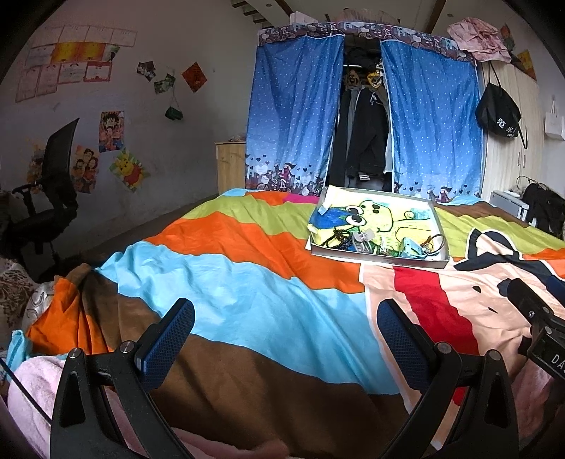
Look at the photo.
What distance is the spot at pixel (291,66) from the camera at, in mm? The depth is 1104 mm.
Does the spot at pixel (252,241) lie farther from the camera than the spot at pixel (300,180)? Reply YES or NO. NO
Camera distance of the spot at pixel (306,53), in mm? The spot at pixel (306,53) sits about 1031 mm away.
